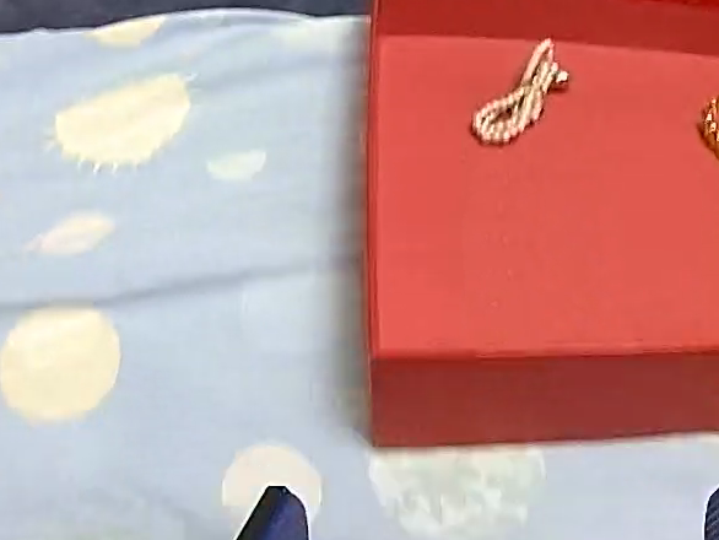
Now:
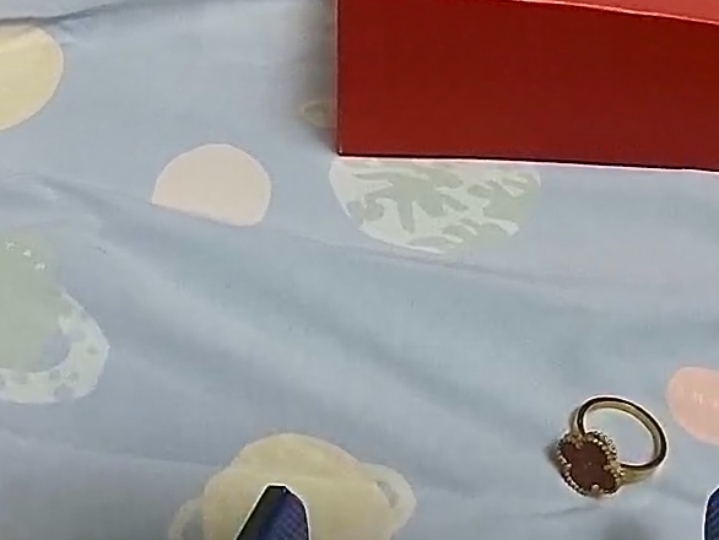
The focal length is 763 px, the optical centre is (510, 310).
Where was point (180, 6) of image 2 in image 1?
[218, 285]
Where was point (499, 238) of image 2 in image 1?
[513, 525]
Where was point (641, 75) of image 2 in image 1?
[627, 386]
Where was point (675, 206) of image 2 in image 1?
[659, 476]
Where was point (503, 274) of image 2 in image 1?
out of view
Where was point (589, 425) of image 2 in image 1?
out of view
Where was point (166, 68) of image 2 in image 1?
[214, 357]
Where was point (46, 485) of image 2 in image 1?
out of view
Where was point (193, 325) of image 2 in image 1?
out of view
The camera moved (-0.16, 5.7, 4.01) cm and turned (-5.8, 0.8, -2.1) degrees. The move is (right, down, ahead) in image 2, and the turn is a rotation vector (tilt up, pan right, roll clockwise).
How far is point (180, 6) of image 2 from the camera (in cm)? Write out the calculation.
Match in image 1: (218, 285)
Lens distortion: too large to triangulate
Depth by eye ~ 20.9 cm
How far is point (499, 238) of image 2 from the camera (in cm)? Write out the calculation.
Match in image 1: (513, 525)
Lens distortion: small
Without the rotation = (513, 525) rotated by (5.8, -0.8, 2.1) degrees = (496, 443)
Parallax in y = 443 - 238 = 205 px
Pixels from centre = 443 - 310 = 133 px
Depth = (focal length * move down - pixels from centre * move ahead) / parallax = (763 * 5.7 - 133 * 4.01) / 205 = (4349.1 - 533.33) / 205 = 3815.77 / 205 = 18.6 cm
